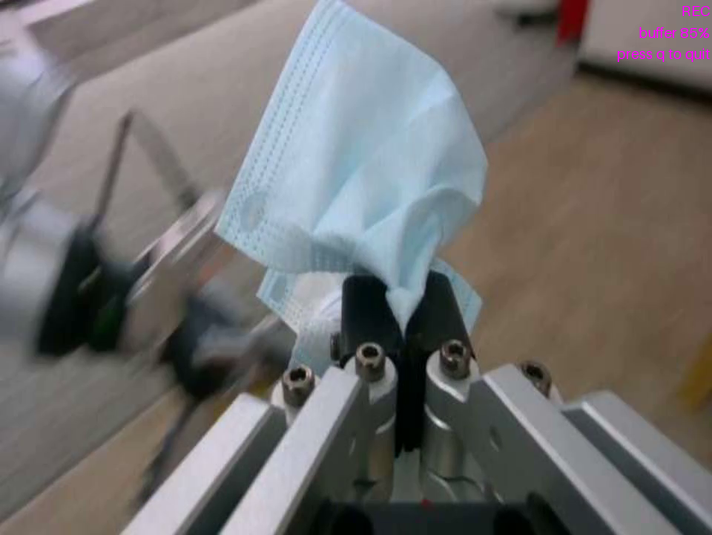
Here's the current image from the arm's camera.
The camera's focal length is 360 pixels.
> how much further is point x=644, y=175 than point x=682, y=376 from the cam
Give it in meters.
0.230 meters.
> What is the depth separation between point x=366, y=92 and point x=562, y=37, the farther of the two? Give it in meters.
1.015 meters.
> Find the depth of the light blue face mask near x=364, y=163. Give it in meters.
0.137 meters.
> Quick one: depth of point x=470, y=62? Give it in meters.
1.184 meters.
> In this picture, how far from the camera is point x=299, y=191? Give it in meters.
0.138 meters.
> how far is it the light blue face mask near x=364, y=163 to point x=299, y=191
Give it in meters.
0.026 meters.
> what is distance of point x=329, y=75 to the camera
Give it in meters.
0.137 meters.
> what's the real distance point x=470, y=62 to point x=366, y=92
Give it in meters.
1.202 meters.
